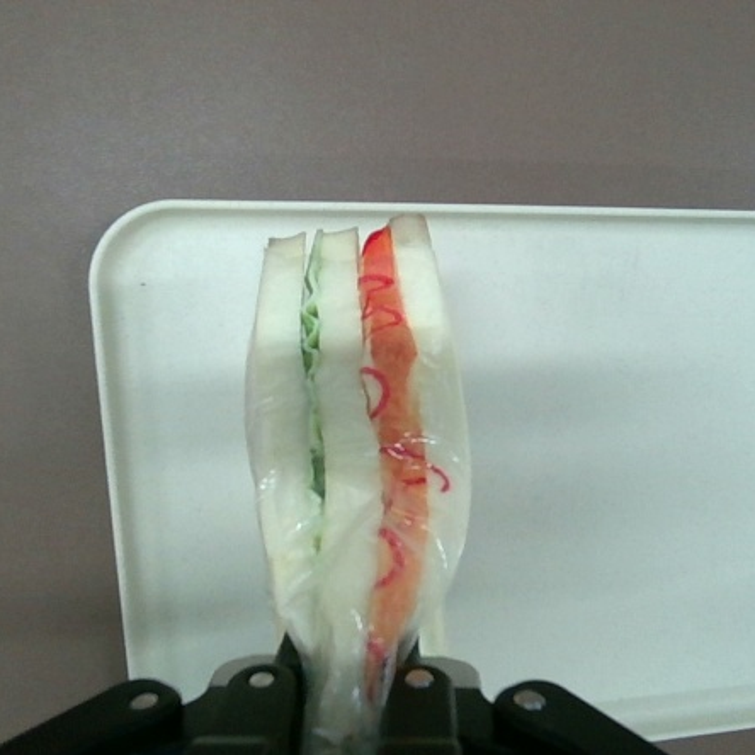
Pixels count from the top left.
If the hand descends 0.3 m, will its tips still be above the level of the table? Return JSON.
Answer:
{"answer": false}
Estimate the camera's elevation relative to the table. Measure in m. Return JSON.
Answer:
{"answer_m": 0.287}
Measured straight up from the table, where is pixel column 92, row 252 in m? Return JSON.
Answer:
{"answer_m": 0.000}
